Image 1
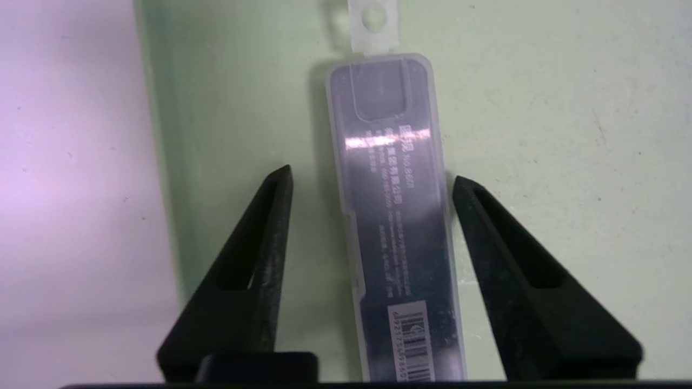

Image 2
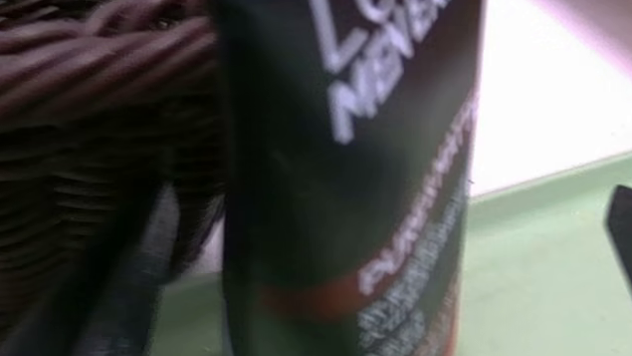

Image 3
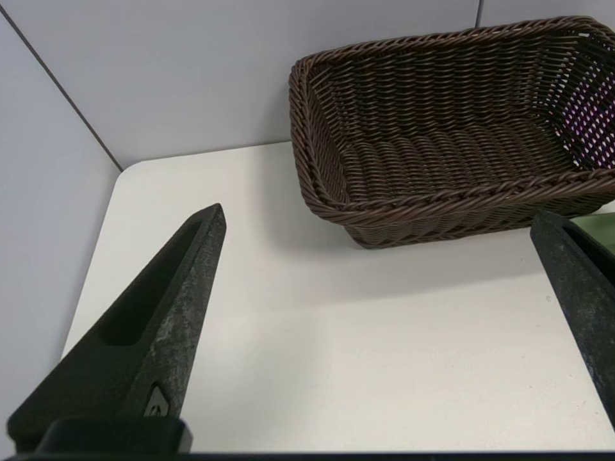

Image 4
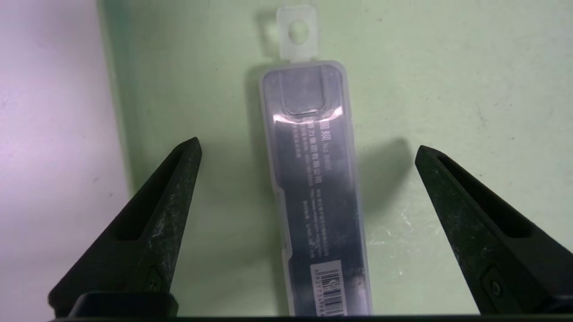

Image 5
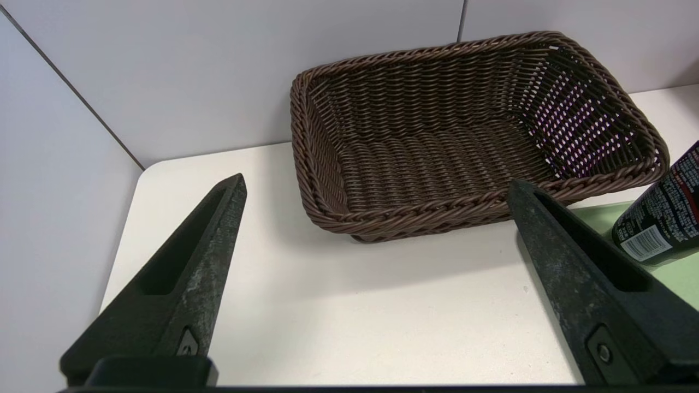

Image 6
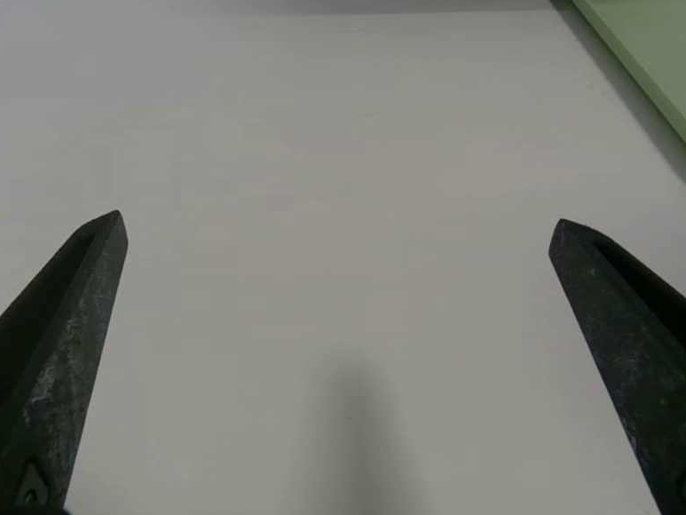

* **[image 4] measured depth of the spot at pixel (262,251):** 0.12 m
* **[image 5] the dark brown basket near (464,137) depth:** 0.42 m
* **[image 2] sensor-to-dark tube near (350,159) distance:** 0.07 m
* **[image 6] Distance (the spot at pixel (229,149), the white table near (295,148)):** 0.03 m
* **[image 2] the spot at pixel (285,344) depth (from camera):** 0.09 m
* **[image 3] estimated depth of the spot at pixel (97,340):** 0.08 m
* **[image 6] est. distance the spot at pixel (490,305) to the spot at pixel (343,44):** 0.22 m
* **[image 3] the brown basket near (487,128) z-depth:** 0.43 m
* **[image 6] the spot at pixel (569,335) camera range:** 0.22 m
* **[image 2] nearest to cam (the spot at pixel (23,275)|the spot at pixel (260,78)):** The spot at pixel (260,78)
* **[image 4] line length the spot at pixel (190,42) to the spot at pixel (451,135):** 0.11 m
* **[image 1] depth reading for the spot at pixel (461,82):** 0.12 m
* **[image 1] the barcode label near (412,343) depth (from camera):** 0.12 m
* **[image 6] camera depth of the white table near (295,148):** 0.29 m
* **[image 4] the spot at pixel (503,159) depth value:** 0.12 m
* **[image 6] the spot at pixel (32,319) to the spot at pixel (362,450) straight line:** 0.13 m
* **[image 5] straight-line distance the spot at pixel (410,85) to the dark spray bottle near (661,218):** 0.25 m
